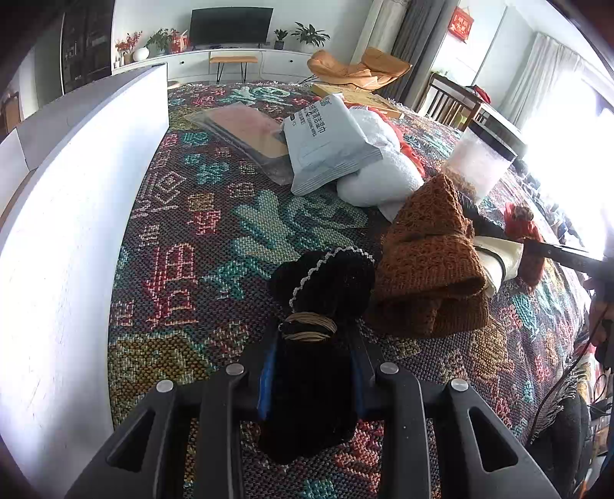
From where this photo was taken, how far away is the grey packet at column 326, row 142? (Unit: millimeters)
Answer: 192
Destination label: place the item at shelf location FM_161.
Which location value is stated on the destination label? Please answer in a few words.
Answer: FM_161
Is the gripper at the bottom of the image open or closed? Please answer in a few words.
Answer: The gripper is open.
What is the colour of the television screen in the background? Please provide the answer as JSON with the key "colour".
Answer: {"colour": "black"}
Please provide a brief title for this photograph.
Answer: Assorted Items on a Patterned Cloth
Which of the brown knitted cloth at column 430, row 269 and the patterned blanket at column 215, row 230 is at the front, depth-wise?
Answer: brown knitted cloth
